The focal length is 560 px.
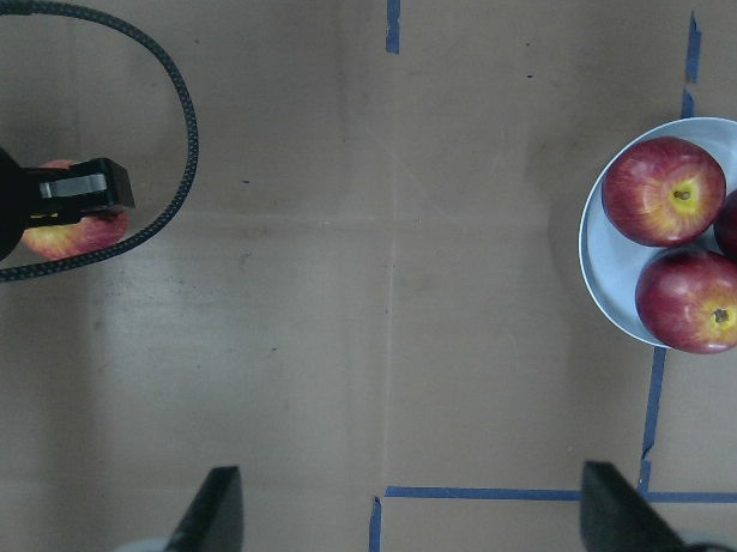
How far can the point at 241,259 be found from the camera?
45.9 cm

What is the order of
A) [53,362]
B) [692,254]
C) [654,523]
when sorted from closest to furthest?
[654,523]
[692,254]
[53,362]

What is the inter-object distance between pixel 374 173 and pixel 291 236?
8.5 cm

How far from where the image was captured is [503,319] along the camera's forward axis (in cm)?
46.9

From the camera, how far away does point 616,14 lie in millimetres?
430

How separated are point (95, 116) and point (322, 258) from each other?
8.32 inches

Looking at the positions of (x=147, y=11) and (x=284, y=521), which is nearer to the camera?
(x=147, y=11)

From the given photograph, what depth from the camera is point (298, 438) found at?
0.49 metres

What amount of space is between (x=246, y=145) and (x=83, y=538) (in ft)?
1.25

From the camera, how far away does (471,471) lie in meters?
0.49

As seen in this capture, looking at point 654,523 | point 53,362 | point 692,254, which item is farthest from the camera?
point 53,362

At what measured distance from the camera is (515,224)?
1.495ft

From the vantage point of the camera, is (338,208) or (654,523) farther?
(338,208)

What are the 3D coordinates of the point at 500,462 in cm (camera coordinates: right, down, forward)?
(11.6, 16.5, 49.2)

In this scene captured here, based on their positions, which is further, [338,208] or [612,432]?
[612,432]

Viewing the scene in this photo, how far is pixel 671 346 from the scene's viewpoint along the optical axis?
429 mm

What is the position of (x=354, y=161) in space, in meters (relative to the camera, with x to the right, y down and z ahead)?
(-0.012, -0.092, 0.446)

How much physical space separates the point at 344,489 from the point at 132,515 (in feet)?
0.63

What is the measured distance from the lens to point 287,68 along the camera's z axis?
1.424 feet

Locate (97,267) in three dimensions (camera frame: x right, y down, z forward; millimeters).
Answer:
(-224, -7, 458)

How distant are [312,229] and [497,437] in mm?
243

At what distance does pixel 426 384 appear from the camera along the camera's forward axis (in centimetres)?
47.8

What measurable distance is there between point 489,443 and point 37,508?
1.334 ft
